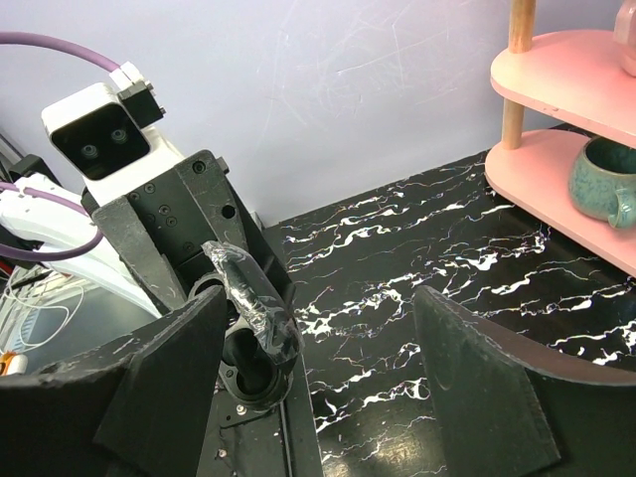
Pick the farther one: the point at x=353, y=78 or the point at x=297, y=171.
the point at x=297, y=171

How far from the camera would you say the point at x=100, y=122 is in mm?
208 millimetres

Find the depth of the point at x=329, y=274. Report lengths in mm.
626 millimetres

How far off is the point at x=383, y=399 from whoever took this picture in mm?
472 millimetres

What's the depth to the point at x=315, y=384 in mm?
509 millimetres

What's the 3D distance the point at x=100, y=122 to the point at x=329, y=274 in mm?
453 millimetres

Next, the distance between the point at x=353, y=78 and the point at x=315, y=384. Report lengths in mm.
474 millimetres

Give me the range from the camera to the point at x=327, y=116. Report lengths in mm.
671 millimetres

